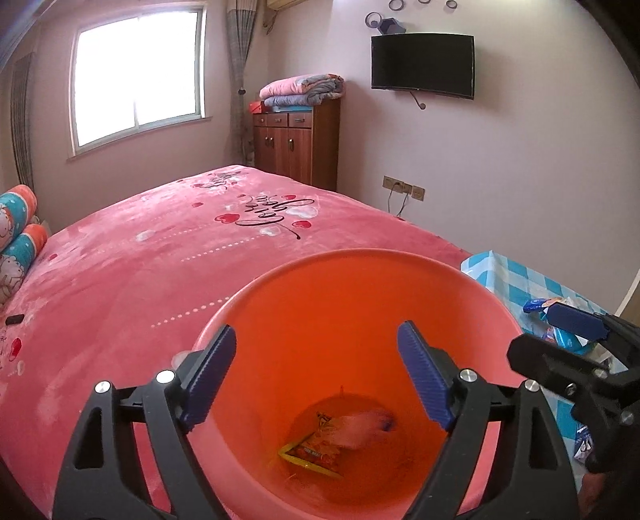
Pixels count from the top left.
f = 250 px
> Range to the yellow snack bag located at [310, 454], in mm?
228mm
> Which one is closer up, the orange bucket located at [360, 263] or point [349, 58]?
the orange bucket located at [360, 263]
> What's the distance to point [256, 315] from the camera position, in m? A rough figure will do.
0.18m
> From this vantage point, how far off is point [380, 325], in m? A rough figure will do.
0.24m
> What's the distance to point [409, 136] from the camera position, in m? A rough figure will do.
1.45m
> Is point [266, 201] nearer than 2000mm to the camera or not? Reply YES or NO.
YES
